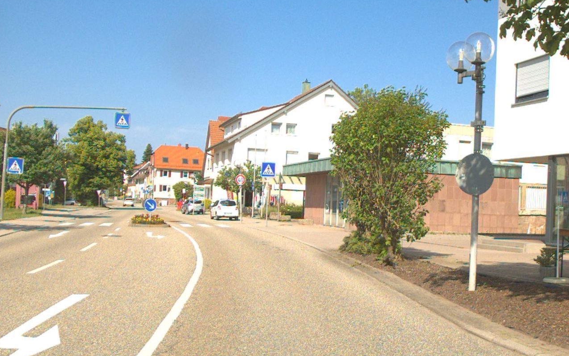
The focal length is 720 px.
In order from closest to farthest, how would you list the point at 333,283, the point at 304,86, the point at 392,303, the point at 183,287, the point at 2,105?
the point at 392,303, the point at 183,287, the point at 333,283, the point at 2,105, the point at 304,86

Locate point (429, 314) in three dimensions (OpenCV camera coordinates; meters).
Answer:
(1.91, 1.72, 9.36)

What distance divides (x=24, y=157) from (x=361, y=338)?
4383 cm

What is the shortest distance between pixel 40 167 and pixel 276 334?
43.3 m

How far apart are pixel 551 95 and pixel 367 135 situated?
27.0 ft

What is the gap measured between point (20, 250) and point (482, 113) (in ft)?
44.8

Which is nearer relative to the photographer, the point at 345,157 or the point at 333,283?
the point at 333,283

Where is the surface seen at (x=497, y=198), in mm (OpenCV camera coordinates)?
(10660, 987, 35520)

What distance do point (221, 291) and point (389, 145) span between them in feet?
18.7

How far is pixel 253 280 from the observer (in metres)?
13.0

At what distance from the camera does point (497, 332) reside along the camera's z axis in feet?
25.8

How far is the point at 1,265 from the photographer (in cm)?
1526

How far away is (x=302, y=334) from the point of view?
803 cm

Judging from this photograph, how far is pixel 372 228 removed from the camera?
1792 centimetres

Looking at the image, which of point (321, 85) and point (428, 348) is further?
point (321, 85)

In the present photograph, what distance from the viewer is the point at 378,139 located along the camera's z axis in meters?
14.9

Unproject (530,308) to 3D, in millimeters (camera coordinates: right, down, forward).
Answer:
(3078, 1560, 8842)

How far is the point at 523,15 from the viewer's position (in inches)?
325

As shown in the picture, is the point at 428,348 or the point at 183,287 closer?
the point at 428,348

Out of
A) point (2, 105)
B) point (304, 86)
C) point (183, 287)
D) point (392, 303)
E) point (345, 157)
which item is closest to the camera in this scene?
point (392, 303)

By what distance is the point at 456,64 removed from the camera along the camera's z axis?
1089 centimetres

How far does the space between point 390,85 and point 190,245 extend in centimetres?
930

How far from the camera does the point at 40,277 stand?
42.7 feet
